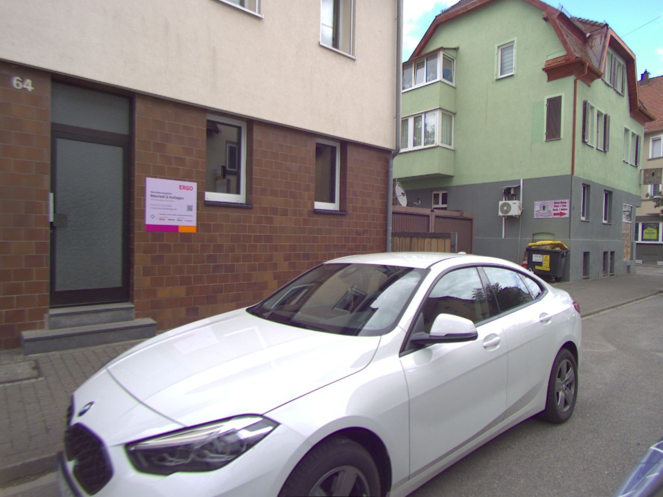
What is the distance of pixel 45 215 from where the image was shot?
481 centimetres

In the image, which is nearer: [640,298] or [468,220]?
[640,298]

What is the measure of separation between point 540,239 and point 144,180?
606 inches

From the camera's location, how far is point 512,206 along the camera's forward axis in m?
17.5

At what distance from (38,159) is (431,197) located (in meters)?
17.7

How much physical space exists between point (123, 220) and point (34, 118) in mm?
1476

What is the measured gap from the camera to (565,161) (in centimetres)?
1557

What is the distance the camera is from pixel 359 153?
26.5 ft

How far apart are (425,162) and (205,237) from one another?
48.4 ft

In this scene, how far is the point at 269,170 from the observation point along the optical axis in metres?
6.80

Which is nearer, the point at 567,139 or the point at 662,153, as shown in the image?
the point at 567,139

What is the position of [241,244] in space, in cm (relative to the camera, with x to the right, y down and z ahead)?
(-141, -7, 648)

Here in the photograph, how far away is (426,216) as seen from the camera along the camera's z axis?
48.1 feet

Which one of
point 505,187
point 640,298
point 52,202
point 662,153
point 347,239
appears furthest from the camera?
point 662,153

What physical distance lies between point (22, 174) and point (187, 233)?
1.99m

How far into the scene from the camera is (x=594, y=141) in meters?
17.0

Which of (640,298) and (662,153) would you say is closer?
(640,298)

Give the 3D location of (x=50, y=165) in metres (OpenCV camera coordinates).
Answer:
(-3.29, -0.93, 4.83)

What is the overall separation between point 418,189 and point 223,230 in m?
16.0

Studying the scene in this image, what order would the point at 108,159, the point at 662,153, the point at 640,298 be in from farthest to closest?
the point at 662,153 → the point at 640,298 → the point at 108,159

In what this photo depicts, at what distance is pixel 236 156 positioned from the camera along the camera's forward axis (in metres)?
7.06

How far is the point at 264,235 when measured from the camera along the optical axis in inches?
266

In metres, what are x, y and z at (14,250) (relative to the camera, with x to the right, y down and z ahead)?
(-3.55, 0.02, 4.62)
